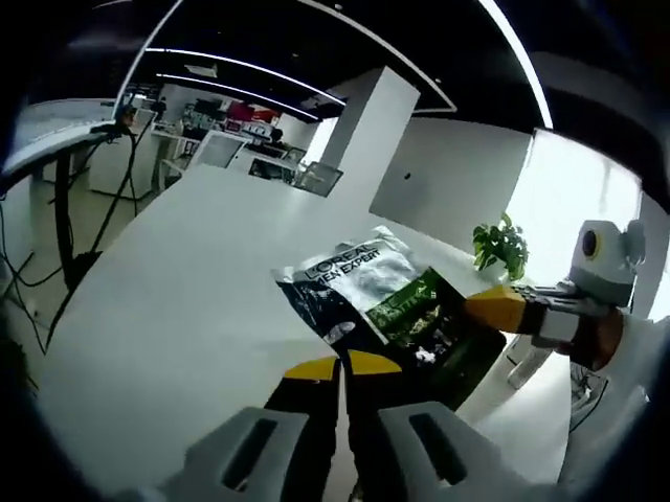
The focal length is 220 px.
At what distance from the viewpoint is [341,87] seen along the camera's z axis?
3594mm

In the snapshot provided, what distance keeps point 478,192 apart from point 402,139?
1886mm

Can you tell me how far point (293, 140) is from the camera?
516.9 centimetres

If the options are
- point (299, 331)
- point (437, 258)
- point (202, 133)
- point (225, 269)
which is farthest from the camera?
point (202, 133)

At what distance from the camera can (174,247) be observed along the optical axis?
220 mm

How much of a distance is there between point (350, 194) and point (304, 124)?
3.48 m

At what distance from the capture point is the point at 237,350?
0.485 ft

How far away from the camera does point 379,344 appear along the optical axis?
0.13 meters

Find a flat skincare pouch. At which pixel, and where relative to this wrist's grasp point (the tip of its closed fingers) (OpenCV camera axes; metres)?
(381, 307), offset (0.032, -0.011, 0.024)

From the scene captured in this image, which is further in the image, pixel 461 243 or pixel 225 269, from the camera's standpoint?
pixel 461 243

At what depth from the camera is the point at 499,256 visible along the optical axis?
882mm

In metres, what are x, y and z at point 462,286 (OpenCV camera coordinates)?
(0.379, 0.107, 0.600)

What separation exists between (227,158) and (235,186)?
46.09 inches

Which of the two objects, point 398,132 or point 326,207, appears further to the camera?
point 398,132

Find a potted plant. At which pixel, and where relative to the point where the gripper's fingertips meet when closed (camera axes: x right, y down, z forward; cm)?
(500, 250), offset (80.1, -5.5, 75.4)

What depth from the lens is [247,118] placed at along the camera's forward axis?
3.86 m

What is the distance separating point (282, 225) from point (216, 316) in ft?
0.99

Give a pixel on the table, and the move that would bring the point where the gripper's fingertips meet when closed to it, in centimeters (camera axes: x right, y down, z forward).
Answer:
[178,272], offset (-16.8, -2.8, 6.5)

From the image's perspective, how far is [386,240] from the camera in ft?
0.64

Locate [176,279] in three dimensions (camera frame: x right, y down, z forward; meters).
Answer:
(-0.165, 0.029, 0.179)
